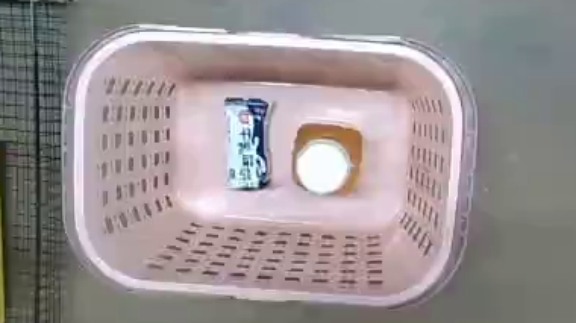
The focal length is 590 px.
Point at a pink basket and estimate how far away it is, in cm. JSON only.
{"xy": [156, 222], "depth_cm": 54.2}
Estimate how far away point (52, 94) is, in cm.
59.8
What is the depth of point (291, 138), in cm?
59.0
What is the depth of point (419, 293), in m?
0.43
